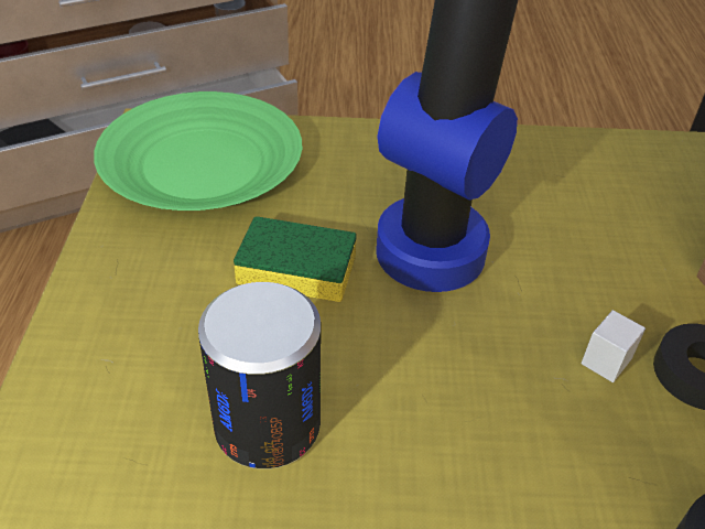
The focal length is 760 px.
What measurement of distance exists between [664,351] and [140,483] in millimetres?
389

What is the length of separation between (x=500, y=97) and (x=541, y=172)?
1.551 metres

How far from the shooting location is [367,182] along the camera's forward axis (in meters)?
0.741

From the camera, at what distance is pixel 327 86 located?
7.391 feet

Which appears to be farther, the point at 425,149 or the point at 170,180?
the point at 170,180

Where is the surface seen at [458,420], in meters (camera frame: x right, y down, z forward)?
(0.076, 0.111, 0.542)

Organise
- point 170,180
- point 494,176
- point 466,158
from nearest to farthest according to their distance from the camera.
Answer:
point 466,158 < point 494,176 < point 170,180

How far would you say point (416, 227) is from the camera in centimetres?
61.5

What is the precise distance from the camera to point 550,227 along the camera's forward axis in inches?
27.57

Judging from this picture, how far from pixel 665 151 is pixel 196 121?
0.493m

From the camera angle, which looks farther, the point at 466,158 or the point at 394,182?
the point at 394,182

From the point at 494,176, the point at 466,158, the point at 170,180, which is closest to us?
the point at 466,158

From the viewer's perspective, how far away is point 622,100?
7.379ft

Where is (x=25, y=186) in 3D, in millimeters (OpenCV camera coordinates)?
(-655, -156, 1521)

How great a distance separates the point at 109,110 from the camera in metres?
1.804

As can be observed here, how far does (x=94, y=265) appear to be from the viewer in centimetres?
64.5

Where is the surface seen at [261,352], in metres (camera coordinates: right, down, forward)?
(-0.053, 0.051, 0.440)

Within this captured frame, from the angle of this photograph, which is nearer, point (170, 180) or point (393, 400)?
point (393, 400)

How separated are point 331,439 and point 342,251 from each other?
16.4cm

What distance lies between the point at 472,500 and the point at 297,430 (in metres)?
0.124

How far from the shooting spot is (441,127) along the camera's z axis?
544 mm

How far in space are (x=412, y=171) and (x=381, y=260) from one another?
0.301 feet

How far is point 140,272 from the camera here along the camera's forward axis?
0.640m
